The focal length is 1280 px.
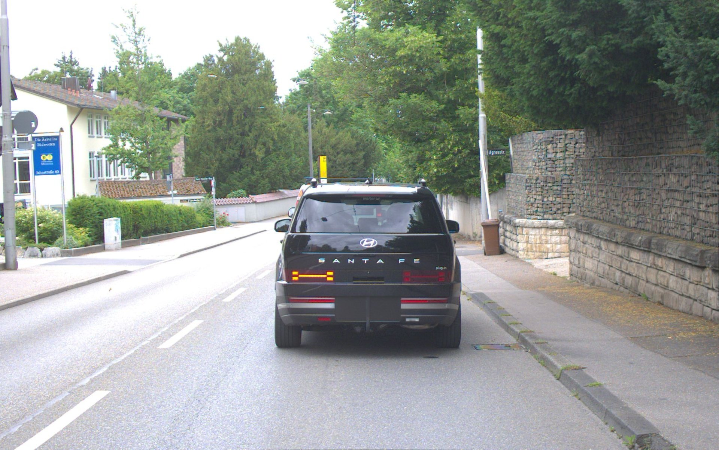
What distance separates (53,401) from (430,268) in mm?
3866

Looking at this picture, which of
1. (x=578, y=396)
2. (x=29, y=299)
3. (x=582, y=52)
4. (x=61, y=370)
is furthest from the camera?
(x=29, y=299)

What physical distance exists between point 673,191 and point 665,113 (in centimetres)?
176

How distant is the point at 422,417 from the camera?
9.10 m

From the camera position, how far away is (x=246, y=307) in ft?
60.0

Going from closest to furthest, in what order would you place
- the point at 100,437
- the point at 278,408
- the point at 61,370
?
the point at 100,437 < the point at 278,408 < the point at 61,370

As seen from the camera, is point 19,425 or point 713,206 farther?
point 713,206

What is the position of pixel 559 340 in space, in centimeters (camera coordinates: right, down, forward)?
(208, 123, 1321)

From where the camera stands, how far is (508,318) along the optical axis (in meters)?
15.9

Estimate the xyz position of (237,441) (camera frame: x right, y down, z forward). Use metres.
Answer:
(-0.77, 1.41, 8.20)

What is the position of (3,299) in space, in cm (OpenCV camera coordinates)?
(-584, 130, 2116)

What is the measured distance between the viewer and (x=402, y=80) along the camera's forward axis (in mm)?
42706

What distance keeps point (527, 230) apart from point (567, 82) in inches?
568

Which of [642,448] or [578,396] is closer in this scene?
[642,448]

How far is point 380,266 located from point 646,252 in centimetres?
652

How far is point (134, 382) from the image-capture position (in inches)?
427

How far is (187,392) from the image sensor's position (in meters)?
10.1

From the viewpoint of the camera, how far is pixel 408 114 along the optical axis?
4287 centimetres

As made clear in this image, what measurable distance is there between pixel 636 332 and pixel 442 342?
2.39m

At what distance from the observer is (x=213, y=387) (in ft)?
34.9

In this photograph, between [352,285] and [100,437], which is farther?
[352,285]

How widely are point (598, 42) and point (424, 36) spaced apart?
1136 inches

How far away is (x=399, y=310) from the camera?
12094 millimetres
